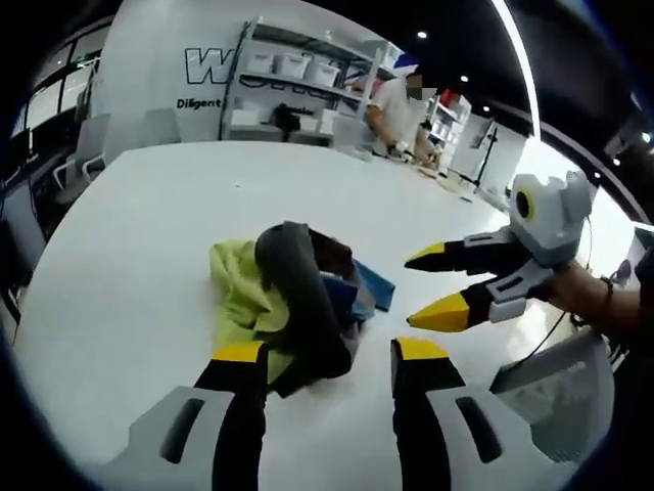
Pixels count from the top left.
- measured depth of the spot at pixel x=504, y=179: 3606 millimetres
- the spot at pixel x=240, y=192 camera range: 437 millimetres
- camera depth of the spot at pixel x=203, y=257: 257 millimetres
